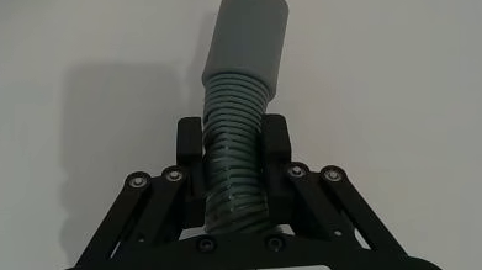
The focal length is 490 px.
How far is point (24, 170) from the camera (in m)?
0.17
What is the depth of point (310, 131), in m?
0.19
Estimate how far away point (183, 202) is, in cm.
14.7
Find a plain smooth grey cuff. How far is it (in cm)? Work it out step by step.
Position in the image: (248, 32)
Edge pixels: (214, 32), (281, 48)
Apparent size = sqrt((281 - 214)^2 + (48 - 32)^2) = 69 px
Actual size: about 2.5 cm
Depth = focal length * actual size / apparent size = 490 * 2.5 / 69 = 17.8 cm
